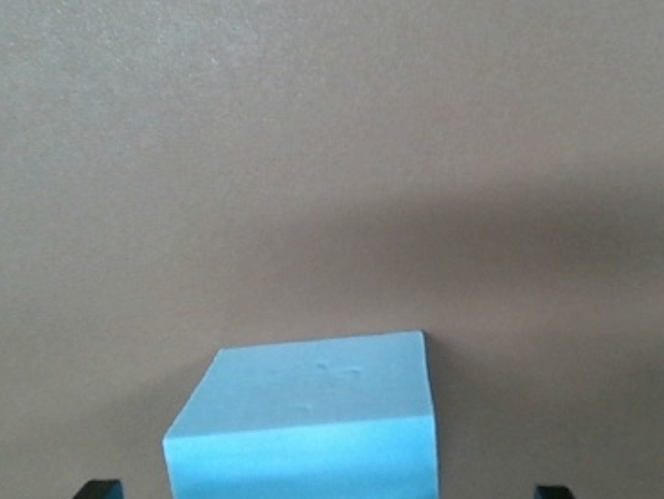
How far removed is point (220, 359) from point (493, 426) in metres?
0.086

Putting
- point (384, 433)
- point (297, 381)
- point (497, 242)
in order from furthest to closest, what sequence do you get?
point (497, 242) → point (297, 381) → point (384, 433)

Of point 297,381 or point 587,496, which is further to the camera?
point 587,496

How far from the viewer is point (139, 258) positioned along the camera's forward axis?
0.689 feet

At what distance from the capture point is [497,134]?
196 mm

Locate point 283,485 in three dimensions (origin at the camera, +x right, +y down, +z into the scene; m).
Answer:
(-0.011, 0.052, 0.155)

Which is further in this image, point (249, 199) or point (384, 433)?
point (249, 199)

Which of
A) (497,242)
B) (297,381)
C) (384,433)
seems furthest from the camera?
(497,242)

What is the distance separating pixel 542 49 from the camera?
191 mm

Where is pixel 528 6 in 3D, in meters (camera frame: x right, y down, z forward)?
(0.054, -0.067, 0.189)

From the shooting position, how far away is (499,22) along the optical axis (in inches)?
7.48

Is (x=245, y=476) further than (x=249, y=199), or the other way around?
(x=249, y=199)

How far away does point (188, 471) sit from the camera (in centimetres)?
15.6

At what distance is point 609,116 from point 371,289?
0.277 ft

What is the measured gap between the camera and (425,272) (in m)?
0.205

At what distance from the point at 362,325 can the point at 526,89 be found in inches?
3.28

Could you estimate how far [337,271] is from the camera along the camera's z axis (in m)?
0.207

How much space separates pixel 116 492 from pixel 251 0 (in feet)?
0.426

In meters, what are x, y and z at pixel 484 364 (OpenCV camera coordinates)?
(0.047, 0.035, 0.209)

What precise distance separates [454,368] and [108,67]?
0.133 meters

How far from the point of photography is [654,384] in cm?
20.6

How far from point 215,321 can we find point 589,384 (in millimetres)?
115

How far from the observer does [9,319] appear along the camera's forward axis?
0.216 metres
